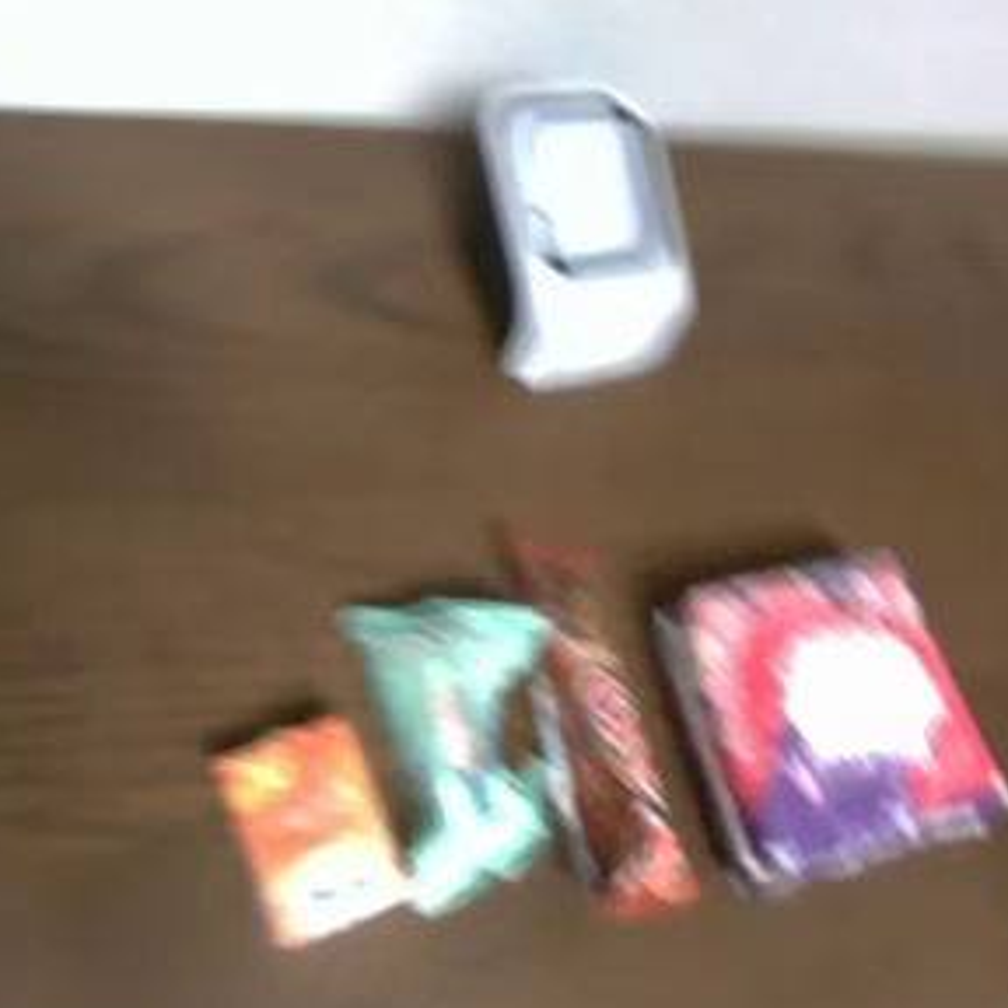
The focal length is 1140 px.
Tap the small orange packet at (292, 778) on its side nearest the teal wrapper. Does it scoot left or right as the camera sees it?
left
If the teal wrapper tows the small orange packet at (292, 778) behind it, which way is the pair heading in the image, right or left?
right
